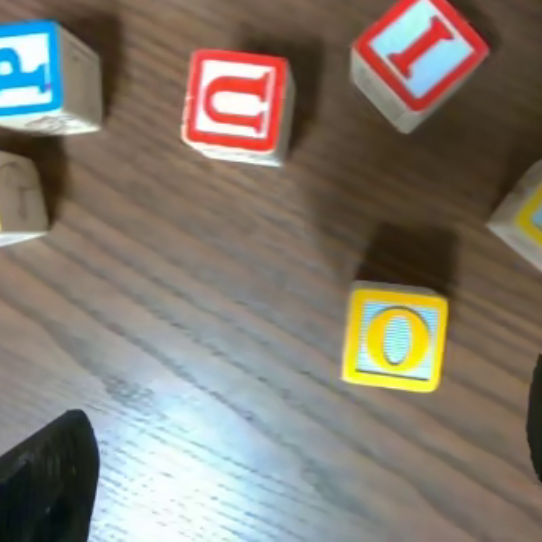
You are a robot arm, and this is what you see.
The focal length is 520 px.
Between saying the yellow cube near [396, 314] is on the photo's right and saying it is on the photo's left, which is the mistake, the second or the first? the second
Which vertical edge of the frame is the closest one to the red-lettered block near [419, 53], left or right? right
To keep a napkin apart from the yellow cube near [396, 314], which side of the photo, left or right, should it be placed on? left
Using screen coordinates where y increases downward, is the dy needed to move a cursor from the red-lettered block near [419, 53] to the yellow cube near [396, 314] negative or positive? positive
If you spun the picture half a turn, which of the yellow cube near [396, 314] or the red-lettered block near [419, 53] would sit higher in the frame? the yellow cube
